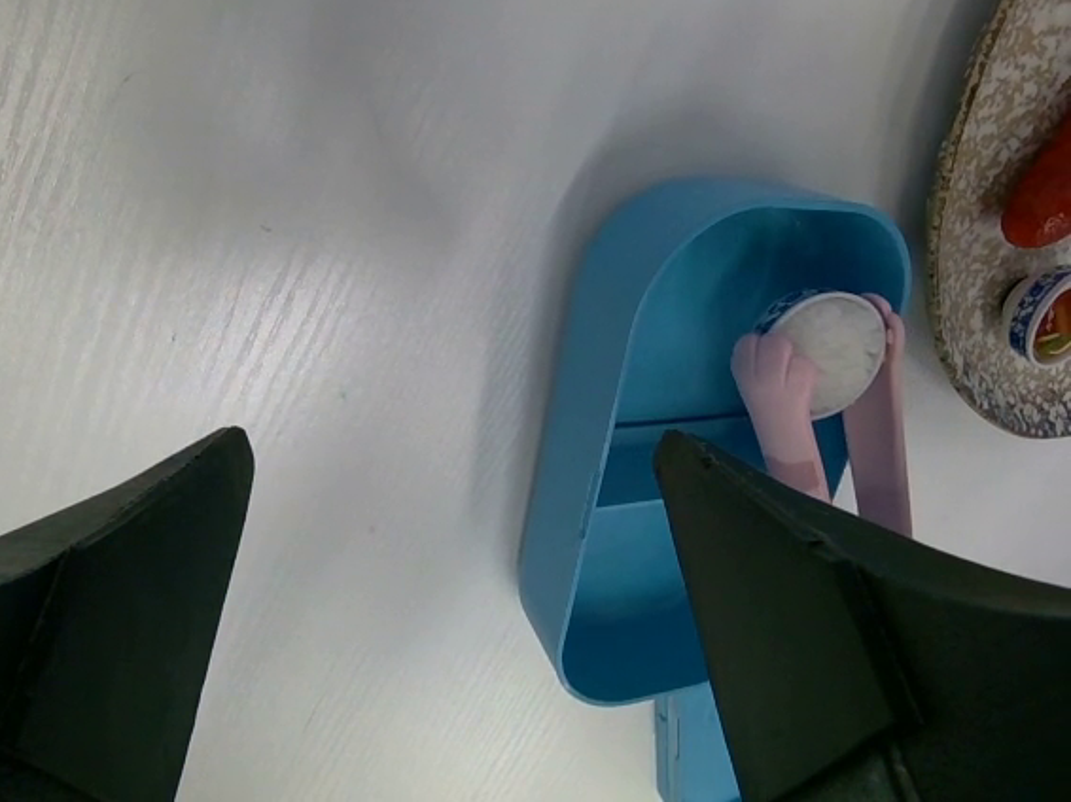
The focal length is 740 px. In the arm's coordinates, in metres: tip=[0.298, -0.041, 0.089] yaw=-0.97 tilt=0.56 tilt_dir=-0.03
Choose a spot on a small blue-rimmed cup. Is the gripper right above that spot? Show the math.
Small blue-rimmed cup: pixel (1026, 305)
Spot straight below the gripper: (370, 315)
Error right in the picture ≈ 0.254 m
Error up in the picture ≈ -0.017 m
Picture right, in the arm's axes = (cos(yaw), sin(yaw)) = (cos(-0.97), sin(-0.97)) = (0.565, -0.825)
Picture up, in the arm's axes = (-sin(yaw), cos(yaw)) = (0.825, 0.565)
Move = error right × picture right + error up × picture up = 0.254 × (0.565, -0.825) + (-0.017) × (0.825, 0.565) = (0.129, -0.219) m
Target = tip + move = (0.298, -0.041) + (0.129, -0.219) = (0.427, -0.260) m
Distance to move = √(0.129² + (-0.219)²) = 0.254 m
Lined up (within 0.02 m)? 0.254 ≥ 0.02, so no
